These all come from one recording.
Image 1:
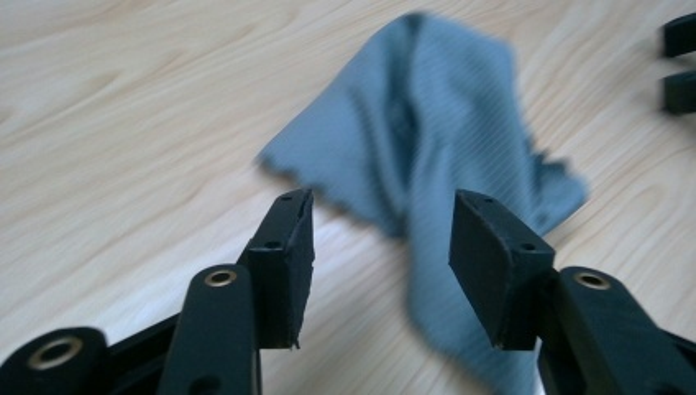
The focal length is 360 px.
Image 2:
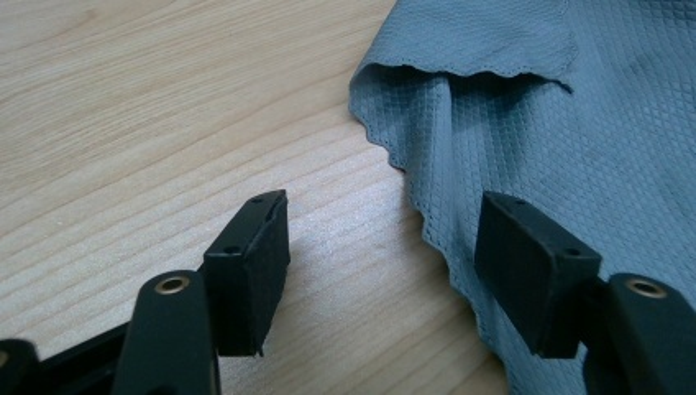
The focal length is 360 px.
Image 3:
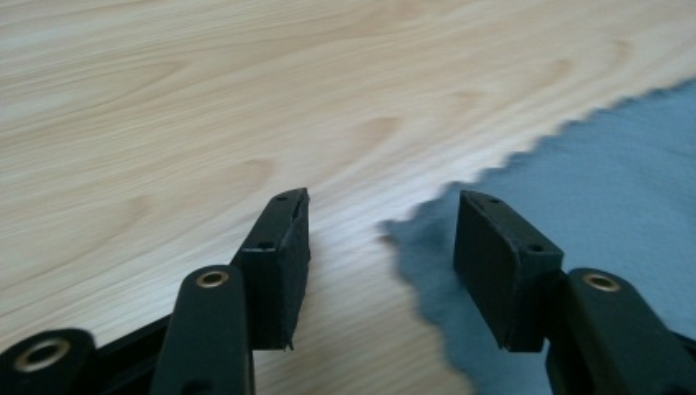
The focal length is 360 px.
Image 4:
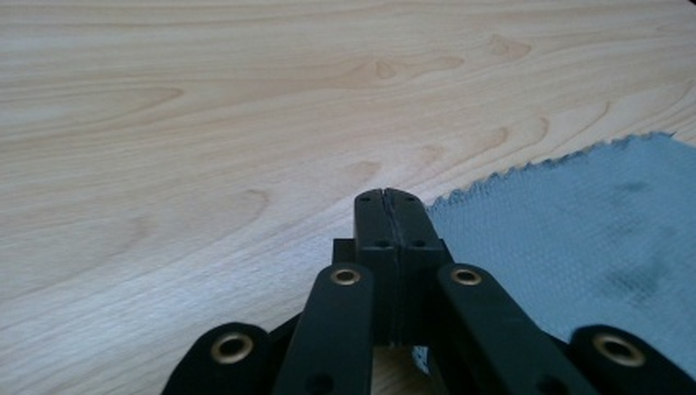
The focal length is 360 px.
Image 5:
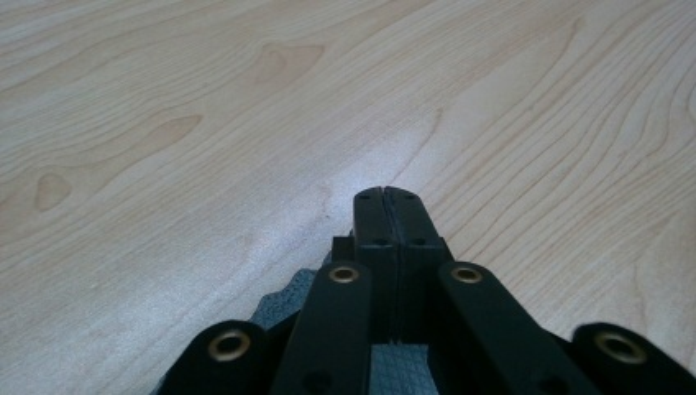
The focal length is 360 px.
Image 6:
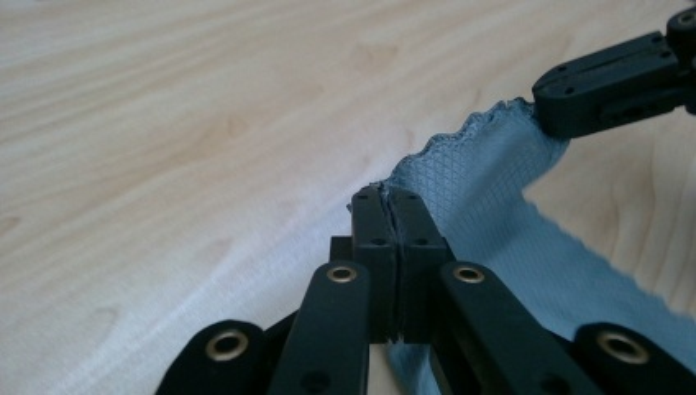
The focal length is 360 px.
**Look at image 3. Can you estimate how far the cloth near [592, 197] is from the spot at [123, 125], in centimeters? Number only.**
17

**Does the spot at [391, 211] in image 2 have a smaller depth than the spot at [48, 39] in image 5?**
yep

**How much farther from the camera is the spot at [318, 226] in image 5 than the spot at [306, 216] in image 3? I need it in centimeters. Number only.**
3

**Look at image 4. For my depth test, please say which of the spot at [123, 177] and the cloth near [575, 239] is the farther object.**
cloth near [575, 239]

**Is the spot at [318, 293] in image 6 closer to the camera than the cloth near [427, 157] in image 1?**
yep

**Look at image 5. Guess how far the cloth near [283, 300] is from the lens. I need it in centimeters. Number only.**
11

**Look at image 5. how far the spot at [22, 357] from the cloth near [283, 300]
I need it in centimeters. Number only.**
8

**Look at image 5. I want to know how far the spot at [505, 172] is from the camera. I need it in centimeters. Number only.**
15

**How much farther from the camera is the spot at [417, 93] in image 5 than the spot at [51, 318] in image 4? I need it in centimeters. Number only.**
6

